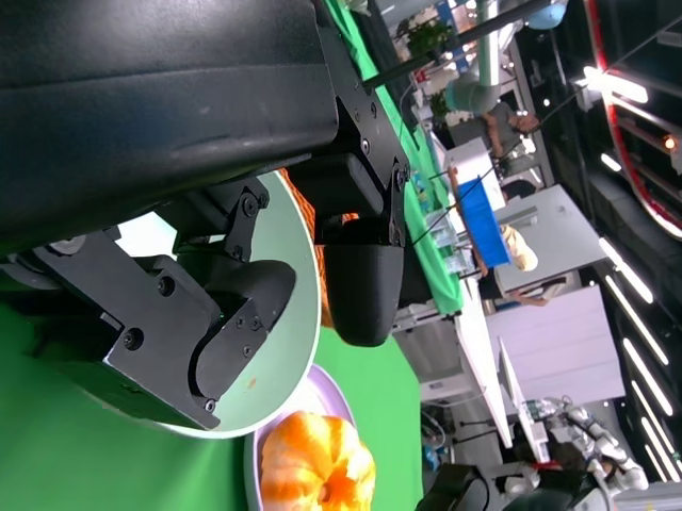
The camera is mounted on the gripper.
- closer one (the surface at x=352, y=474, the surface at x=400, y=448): the surface at x=352, y=474
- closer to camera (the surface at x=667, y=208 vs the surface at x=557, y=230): the surface at x=557, y=230
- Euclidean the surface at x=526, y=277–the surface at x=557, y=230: 0.22 m
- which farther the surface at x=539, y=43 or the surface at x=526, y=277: the surface at x=539, y=43
